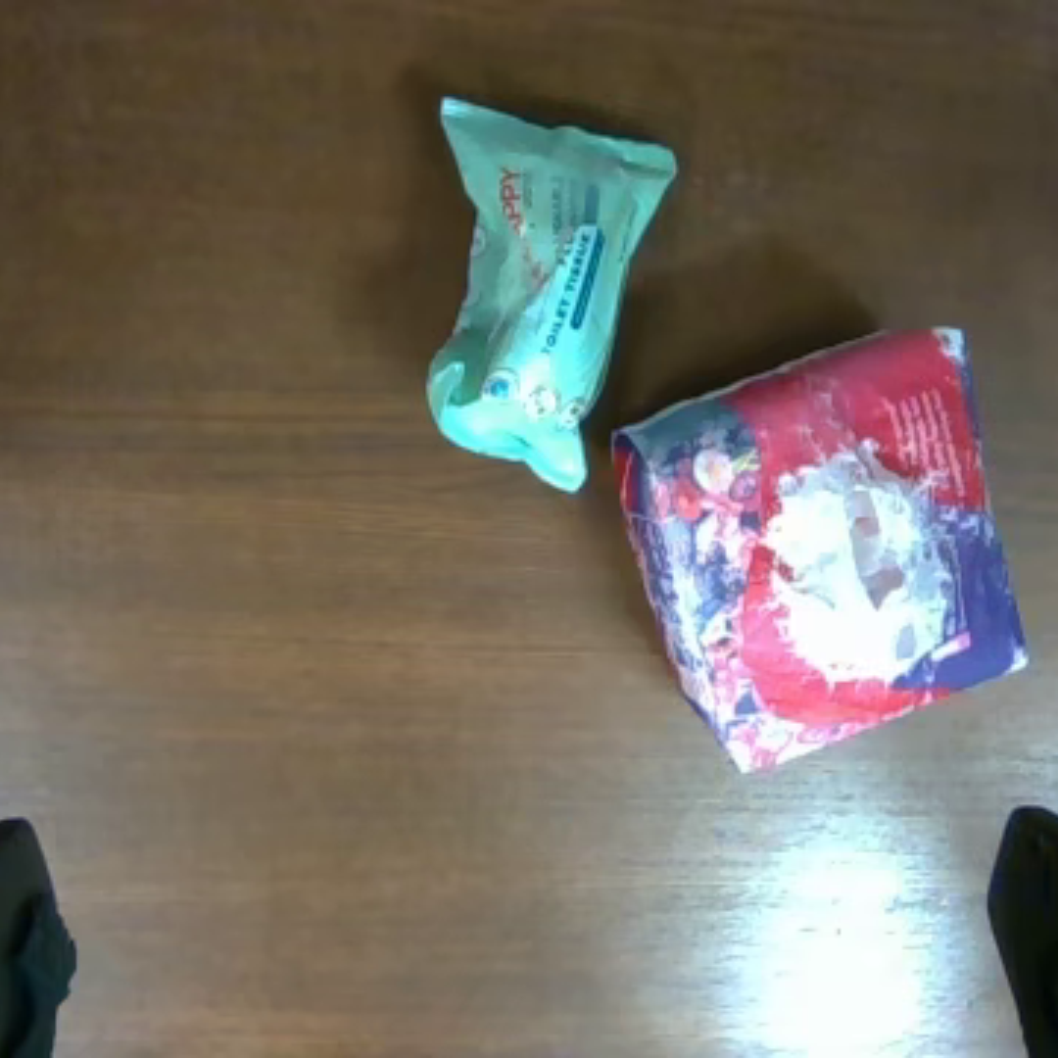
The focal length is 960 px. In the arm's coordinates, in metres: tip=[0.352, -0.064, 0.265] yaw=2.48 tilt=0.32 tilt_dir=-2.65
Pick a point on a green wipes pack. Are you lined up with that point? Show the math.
Green wipes pack: at (562, 186)
Going straight down, the gripper lands at: (428, 504)
Offset right in the picture ≈ 0.044 m
Offset up in the picture ≈ 0.110 m
Picture right, in the arm's axes = (cos(yaw), sin(yaw)) = (cos(2.48), sin(2.48)) = (-0.789, 0.614)
Picture up, in the arm's axes = (-sin(yaw), cos(yaw)) = (-0.614, -0.789)
Move = offset right * picture right + offset up * picture up = 0.044 * (-0.789, 0.614) + 0.110 * (-0.614, -0.789) = (-0.102, -0.060) m
New position = tip + move = (0.352, -0.064) + (-0.102, -0.060) = (0.250, -0.124) m
Distance to move = sqrt((-0.102)^2 + (-0.060)^2) = 0.118 m
Lined up (within 0.02 m)? 0.118 >= 0.02, so no
